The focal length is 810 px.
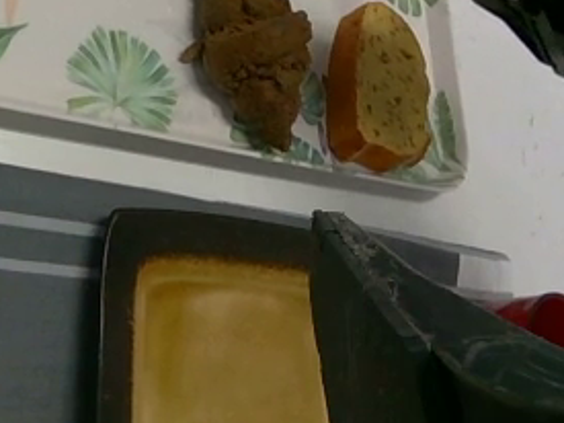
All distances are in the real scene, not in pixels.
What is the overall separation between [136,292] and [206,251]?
0.048 m

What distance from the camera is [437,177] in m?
0.619

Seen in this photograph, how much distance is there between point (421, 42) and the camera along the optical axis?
64.7 cm

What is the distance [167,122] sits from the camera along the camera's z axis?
0.449 metres

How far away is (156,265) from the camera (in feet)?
1.345

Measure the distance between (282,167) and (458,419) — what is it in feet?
1.434

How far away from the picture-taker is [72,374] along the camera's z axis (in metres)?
0.380

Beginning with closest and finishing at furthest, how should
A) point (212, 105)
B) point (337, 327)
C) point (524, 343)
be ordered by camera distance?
point (524, 343), point (337, 327), point (212, 105)

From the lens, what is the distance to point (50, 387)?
37.1 centimetres

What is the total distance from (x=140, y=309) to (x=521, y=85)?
0.479 meters

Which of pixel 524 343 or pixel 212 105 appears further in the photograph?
pixel 212 105

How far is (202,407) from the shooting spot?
0.426 m

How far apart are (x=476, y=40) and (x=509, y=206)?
146mm

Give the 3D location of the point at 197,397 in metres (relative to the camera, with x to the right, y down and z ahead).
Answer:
(-0.045, 0.095, 0.425)

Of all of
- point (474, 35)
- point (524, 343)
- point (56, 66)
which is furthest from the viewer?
point (474, 35)

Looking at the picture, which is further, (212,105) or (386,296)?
(212,105)

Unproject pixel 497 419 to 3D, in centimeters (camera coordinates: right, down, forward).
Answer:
(1.7, 1.6, 6.8)

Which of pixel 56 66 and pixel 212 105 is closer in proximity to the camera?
pixel 56 66

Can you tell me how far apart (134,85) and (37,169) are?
0.269ft

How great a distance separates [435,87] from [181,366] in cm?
33.6

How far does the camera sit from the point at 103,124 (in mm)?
403

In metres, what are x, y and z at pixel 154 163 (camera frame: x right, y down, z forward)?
(-0.071, -0.027, 0.442)

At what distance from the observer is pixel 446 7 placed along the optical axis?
0.663 meters
